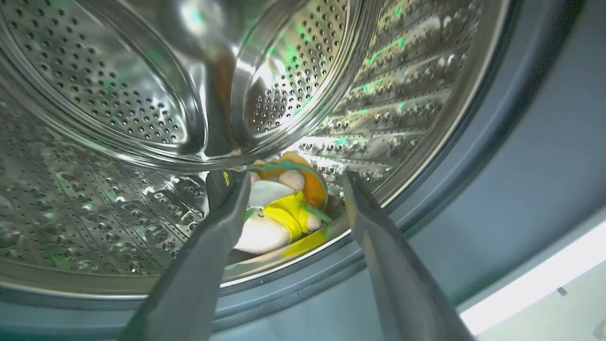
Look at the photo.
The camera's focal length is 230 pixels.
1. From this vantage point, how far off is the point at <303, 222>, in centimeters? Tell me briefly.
Seen from the camera, the point at <303, 222> lies at a depth of 25.1 cm.
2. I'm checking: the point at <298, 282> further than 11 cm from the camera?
yes
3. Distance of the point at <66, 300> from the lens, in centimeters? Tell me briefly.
Looking through the camera, the point at <66, 300> is about 13.4 cm away.
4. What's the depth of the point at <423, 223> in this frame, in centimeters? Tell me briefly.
The z-distance from the camera to the point at <423, 223> is 18.0 cm.
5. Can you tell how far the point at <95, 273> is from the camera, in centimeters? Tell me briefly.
The estimated depth of the point at <95, 273> from the camera is 16.0 cm.
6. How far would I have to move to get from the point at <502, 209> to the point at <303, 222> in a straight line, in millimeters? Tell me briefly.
The distance from the point at <502, 209> to the point at <303, 222> is 169 mm.
